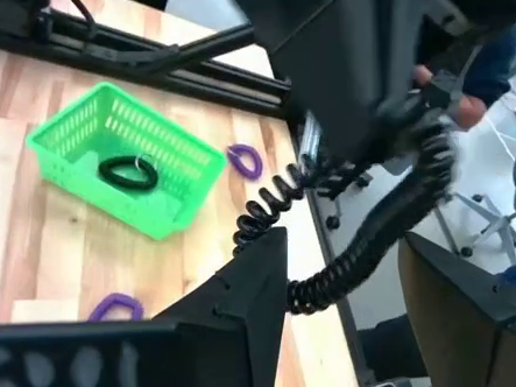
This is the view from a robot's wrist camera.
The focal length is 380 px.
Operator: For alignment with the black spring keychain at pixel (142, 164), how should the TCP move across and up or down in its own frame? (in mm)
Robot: left 197mm, down 68mm
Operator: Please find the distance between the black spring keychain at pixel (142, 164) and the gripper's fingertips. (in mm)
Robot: 360mm
